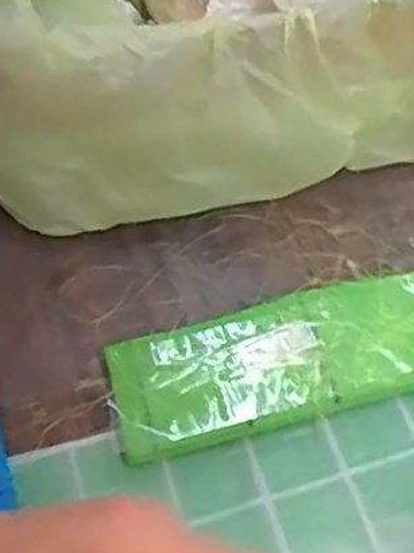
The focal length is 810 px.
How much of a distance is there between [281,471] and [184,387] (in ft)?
0.184

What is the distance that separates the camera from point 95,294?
0.400 meters

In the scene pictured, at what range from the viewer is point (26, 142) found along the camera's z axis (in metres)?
0.364

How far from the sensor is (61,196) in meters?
0.392

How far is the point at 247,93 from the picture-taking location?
1.203ft

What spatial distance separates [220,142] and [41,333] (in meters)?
0.125

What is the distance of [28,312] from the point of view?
15.64 inches

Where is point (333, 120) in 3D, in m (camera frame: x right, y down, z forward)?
(0.061, -0.075, 0.390)

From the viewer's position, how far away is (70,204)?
39.7cm

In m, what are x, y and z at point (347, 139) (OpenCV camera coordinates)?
(0.069, -0.068, 0.399)

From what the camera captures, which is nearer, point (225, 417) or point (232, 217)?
point (225, 417)

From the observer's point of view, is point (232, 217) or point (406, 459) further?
point (232, 217)

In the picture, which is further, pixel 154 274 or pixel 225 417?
pixel 154 274

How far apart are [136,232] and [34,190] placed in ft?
0.194

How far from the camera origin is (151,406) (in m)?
0.363

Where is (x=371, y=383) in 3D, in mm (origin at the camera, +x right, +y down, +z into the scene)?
(75, 49, 372)

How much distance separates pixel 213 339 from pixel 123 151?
9.7cm

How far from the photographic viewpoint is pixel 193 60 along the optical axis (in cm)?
34.4

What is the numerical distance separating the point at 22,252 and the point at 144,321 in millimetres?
75

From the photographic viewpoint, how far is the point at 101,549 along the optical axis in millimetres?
195

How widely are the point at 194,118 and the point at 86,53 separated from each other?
0.059 meters
